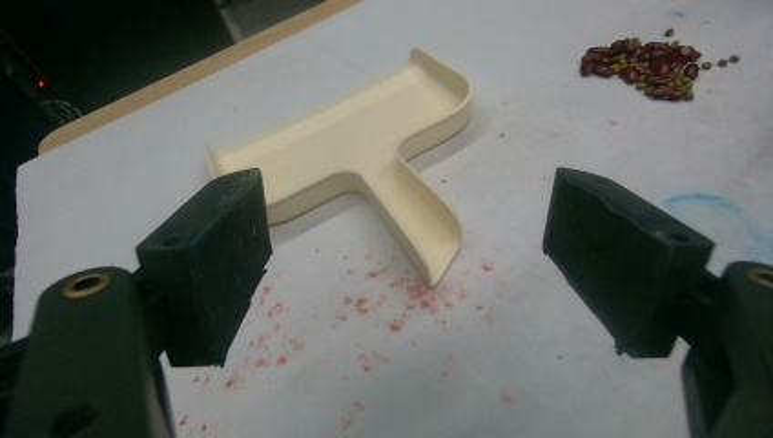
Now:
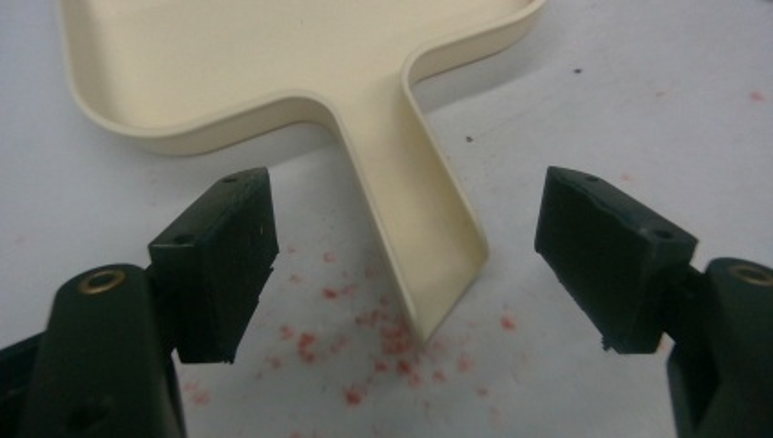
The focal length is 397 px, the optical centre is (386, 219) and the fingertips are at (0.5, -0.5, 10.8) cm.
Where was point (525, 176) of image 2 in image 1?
[483, 191]
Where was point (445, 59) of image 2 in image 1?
[422, 142]
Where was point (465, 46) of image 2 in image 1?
[430, 132]
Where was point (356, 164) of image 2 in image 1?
[379, 197]
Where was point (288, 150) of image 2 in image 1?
[338, 209]
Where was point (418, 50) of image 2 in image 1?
[403, 136]
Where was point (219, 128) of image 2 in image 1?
[296, 199]
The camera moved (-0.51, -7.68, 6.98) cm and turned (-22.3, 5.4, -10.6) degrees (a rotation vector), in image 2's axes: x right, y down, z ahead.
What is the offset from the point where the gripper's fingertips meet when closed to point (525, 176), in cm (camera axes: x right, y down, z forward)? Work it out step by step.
Match in image 1: (483, 191)
Lens distortion: small
Without the rotation = (483, 191) rotated by (22.3, -5.4, 10.6) degrees = (471, 43)
Disparity in y = 43 - 176 = -133 px
Pixels from centre = 43 - 219 = -176 px
Depth = (focal length * move down - pixels from centre * move ahead) / disparity = (397 * (-7.68) - (-176) * 6.98) / (-133) = (-3048.96 - (-1228.48)) / (-133) = -1820.48 / (-133) = 13.7 cm
Right of the camera = (x - centre x) * depth / focal length = (525 - 386) * 13.7 / 397 = 4.8 cm
Down from the camera = (y - centre y) * depth / focal length = (176 - 219) * 13.7 / 397 = -1.5 cm
From the fingertips = (right, down, depth) - fingertips = (4.8, -1.5, 13.7) - (0.5, -0.5, 10.8) = (4.3, -1.0, 2.9) cm
Would the fingertips close on that exact spot? no
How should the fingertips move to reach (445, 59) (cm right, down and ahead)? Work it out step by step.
Match in image 1: (422, 142)
Lens distortion: small
Without the rotation = (422, 142) rotated by (22.3, -5.4, 10.6) degrees = (419, -33)
Disparity in y = -33 - 59 = -92 px
Pixels from centre = -33 - 219 = -252 px
Depth = (focal length * move down - pixels from centre * move ahead) / disparity = (397 * (-7.68) - (-252) * 6.98) / (-92) = (-3048.96 - (-1758.96)) / (-92) = -1290 / (-92) = 14.0 cm
Right of the camera = (x - centre x) * depth / focal length = (445 - 386) * 14.0 / 397 = 2.1 cm
Down from the camera = (y - centre y) * depth / focal length = (59 - 219) * 14.0 / 397 = -5.6 cm
From the fingertips = (right, down, depth) - fingertips = (2.1, -5.6, 14.0) - (0.5, -0.5, 10.8) = (1.6, -5.1, 3.2) cm
Would the fingertips close on that exact spot? no
